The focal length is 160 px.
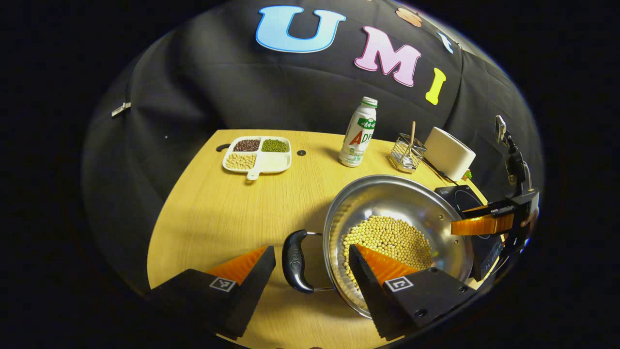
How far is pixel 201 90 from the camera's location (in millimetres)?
340

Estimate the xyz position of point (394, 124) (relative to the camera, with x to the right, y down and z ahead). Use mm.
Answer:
(421, -299, 654)

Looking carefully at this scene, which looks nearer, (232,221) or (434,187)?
(232,221)

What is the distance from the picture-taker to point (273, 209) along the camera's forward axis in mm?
258

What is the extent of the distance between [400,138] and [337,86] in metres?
0.316

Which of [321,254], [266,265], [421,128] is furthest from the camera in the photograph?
[421,128]

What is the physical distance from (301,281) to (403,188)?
0.251 metres

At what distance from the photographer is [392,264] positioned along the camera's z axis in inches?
3.57

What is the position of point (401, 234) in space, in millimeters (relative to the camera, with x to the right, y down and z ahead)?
(170, 120, 235)

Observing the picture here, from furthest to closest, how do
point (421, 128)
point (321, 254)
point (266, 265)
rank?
point (421, 128), point (321, 254), point (266, 265)

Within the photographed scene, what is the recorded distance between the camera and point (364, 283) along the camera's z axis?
0.272 ft

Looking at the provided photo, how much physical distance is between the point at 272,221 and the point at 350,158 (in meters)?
0.262

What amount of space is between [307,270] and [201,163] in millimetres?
346

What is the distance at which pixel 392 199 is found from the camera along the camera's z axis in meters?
0.268

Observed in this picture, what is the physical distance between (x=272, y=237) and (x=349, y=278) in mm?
131

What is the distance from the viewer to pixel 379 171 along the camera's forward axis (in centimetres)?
40.8

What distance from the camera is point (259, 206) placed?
256mm

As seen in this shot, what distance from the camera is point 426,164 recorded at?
507 mm

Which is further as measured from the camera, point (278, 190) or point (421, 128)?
point (421, 128)

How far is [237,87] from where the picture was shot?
38.8 cm

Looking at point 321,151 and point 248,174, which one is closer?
point 248,174

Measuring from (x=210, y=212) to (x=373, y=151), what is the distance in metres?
0.516

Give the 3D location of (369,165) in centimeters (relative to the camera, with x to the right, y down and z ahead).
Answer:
(17.2, -3.9, 42.5)
